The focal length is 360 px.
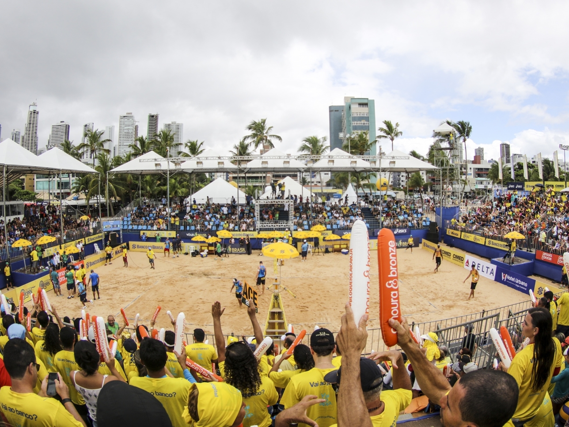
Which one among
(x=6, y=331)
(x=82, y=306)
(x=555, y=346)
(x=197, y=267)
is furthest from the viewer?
(x=197, y=267)

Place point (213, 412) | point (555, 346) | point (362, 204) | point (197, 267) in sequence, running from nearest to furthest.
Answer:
point (213, 412) < point (555, 346) < point (197, 267) < point (362, 204)

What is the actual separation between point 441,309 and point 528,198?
2088 centimetres

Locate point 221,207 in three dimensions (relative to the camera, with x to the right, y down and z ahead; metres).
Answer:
(-6.27, -0.59, 35.47)

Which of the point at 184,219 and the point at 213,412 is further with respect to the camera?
the point at 184,219

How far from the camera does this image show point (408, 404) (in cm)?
289

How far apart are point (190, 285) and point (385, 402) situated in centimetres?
1670

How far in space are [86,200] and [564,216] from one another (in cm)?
4564

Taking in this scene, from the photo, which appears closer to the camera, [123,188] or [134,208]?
[134,208]

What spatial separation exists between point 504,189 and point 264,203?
31.9 metres

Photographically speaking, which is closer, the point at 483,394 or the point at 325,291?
the point at 483,394

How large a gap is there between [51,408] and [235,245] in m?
24.5

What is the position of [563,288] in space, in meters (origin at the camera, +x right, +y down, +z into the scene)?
(11.82, 3.19, 14.99)

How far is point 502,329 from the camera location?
407 centimetres

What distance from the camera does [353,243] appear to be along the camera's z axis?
2711mm

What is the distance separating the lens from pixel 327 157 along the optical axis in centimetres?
3070

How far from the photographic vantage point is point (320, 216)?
108 feet

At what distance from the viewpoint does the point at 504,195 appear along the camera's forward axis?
32771 mm

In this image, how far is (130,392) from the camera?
2.08m

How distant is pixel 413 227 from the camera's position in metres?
30.3

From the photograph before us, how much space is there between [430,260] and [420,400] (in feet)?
72.3

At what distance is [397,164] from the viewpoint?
3217cm

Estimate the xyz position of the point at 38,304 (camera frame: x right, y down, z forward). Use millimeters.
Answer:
(-5411, 2009, 7946)
